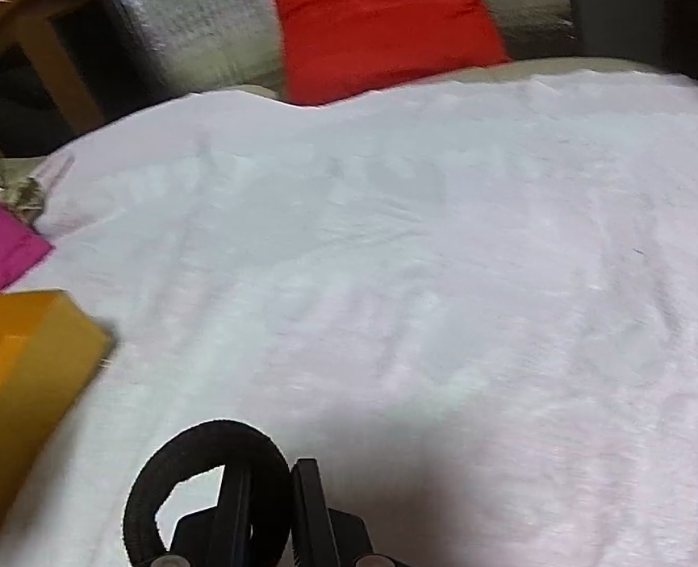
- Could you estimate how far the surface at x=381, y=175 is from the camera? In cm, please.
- 45.0 cm.
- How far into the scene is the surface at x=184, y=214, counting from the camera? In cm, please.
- 54.8 cm.
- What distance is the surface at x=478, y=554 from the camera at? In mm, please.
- 176 mm.
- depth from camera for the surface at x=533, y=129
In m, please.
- 0.442 m.
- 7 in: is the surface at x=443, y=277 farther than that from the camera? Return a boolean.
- True
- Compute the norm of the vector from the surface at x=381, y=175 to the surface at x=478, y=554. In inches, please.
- 13.5 in.
